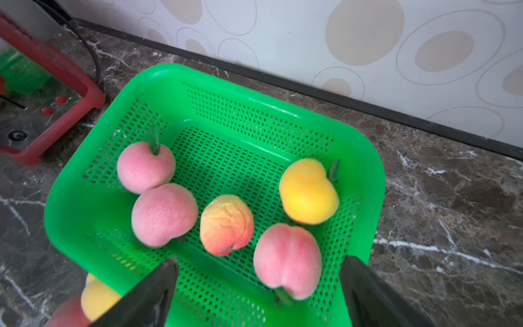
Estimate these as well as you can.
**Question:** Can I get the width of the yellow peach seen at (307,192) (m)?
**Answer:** 0.073 m

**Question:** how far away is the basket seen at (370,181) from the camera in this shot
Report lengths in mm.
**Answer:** 207 mm

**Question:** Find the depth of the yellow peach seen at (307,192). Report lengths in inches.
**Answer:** 9.0 in

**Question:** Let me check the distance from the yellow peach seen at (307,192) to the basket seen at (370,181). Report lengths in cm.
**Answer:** 7.1 cm

